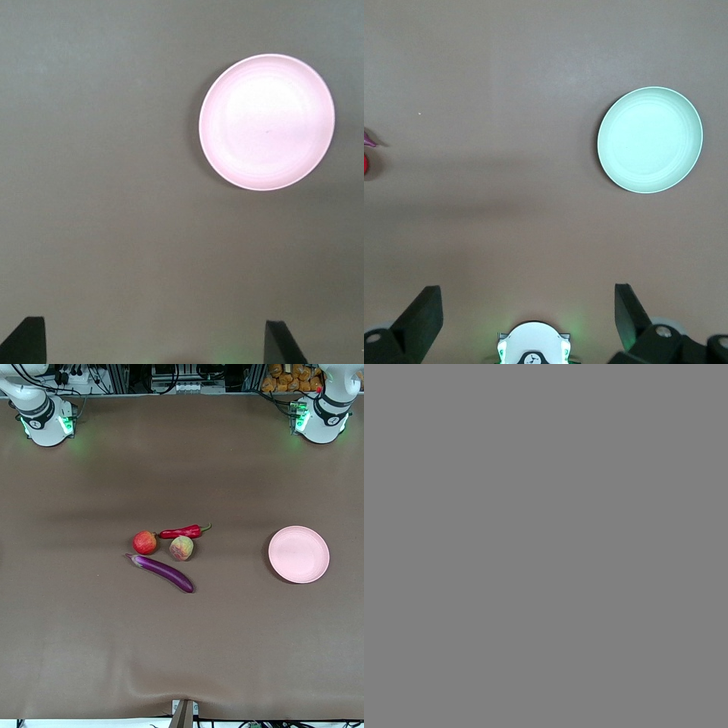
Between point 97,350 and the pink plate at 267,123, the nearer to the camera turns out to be the pink plate at 267,123.
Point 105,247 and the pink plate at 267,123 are 0.335 meters apart.
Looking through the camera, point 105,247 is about 0.633 meters away.
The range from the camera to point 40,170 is 0.599 meters.
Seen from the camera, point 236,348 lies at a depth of 0.682 meters.
